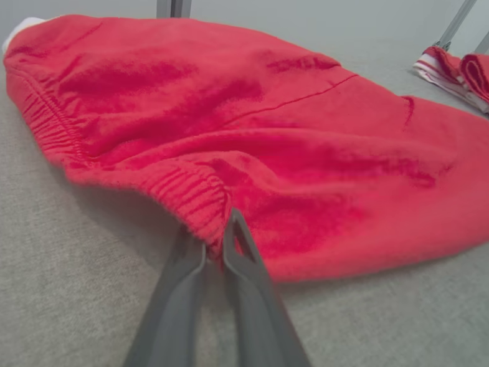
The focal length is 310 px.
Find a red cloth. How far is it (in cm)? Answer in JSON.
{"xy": [182, 109], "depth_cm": 15.3}
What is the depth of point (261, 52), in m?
0.185
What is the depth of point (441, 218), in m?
0.160
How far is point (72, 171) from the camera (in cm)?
13.0
